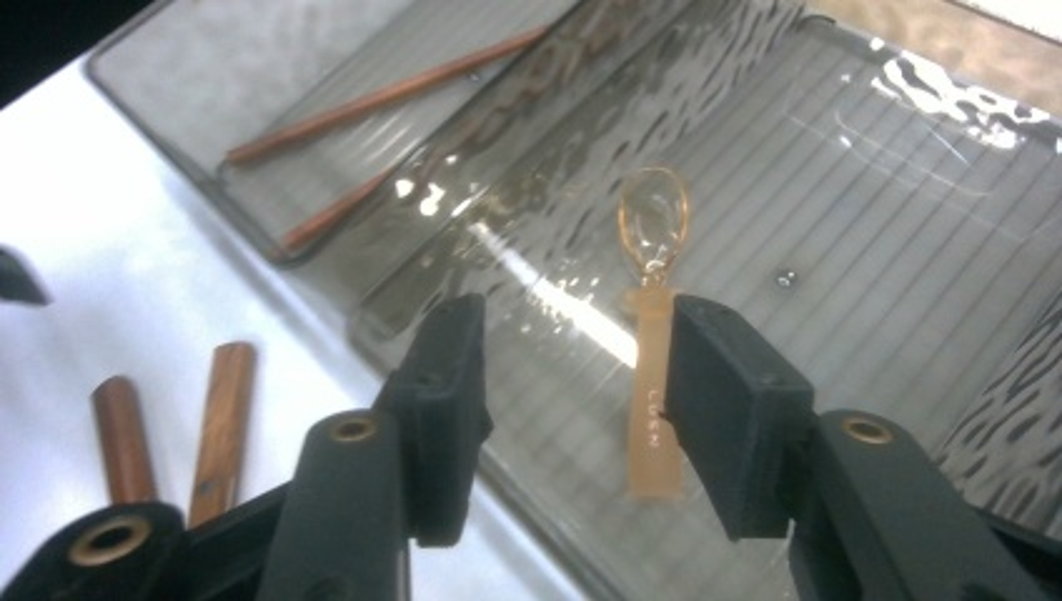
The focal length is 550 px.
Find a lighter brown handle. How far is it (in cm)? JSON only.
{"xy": [654, 457], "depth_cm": 18.5}
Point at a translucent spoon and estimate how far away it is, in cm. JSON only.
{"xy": [654, 206], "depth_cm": 23.6}
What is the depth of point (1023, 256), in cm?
20.6
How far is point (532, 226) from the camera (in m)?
0.218
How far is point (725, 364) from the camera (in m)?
0.078
